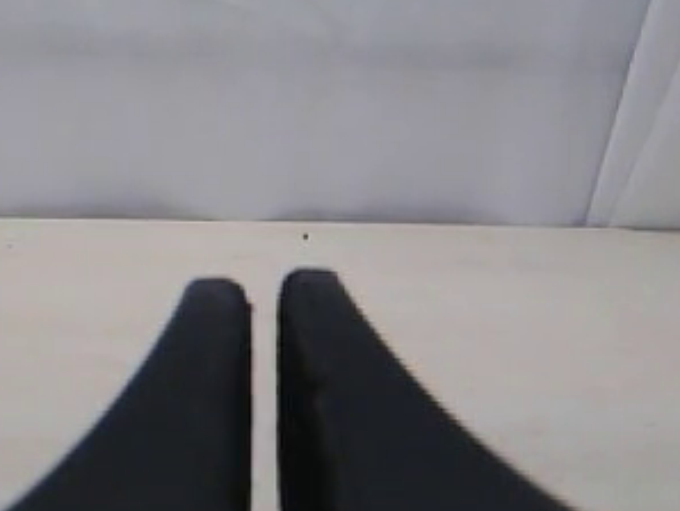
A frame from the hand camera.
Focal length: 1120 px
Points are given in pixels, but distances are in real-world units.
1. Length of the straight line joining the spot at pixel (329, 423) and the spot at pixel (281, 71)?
63.5 cm
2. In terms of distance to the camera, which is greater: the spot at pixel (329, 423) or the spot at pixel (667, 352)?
the spot at pixel (667, 352)
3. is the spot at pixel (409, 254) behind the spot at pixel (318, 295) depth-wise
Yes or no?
yes
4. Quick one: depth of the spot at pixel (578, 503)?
52.5 cm
